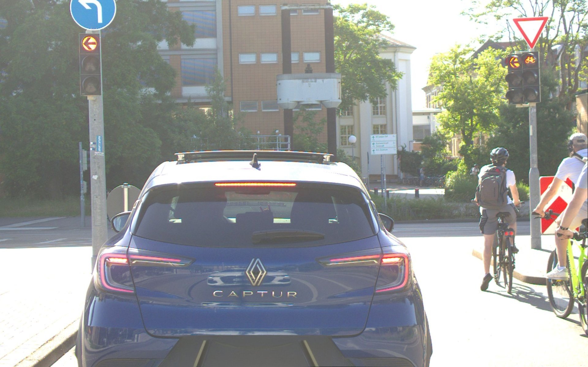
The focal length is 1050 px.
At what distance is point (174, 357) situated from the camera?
190 inches

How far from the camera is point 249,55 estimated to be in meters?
79.5

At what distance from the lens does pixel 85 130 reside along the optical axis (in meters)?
53.0

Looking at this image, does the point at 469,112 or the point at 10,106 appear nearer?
the point at 10,106

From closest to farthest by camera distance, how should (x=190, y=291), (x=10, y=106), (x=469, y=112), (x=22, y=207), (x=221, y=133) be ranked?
(x=190, y=291) < (x=221, y=133) < (x=10, y=106) < (x=22, y=207) < (x=469, y=112)

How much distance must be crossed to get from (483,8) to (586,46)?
7465mm

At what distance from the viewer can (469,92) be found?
76.0 meters

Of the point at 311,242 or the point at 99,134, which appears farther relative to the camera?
the point at 99,134

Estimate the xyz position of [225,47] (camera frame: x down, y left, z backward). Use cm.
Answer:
(-1001, 507, -7969)

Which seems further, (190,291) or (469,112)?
(469,112)

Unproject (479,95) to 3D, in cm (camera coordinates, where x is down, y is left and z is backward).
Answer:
(-608, -1360, -7606)

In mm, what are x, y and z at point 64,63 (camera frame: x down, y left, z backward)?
(-5663, 11091, -51238)

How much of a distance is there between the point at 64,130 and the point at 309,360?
47.3m

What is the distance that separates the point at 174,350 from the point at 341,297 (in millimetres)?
813

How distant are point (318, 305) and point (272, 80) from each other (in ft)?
246

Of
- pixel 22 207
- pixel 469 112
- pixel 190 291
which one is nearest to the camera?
pixel 190 291

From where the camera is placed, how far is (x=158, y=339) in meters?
4.84

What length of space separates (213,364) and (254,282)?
0.44 metres

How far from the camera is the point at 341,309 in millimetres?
4881

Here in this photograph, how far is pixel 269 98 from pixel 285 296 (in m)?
75.0

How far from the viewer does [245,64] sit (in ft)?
261

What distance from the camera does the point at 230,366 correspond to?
482cm

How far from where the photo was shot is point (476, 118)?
3014 inches
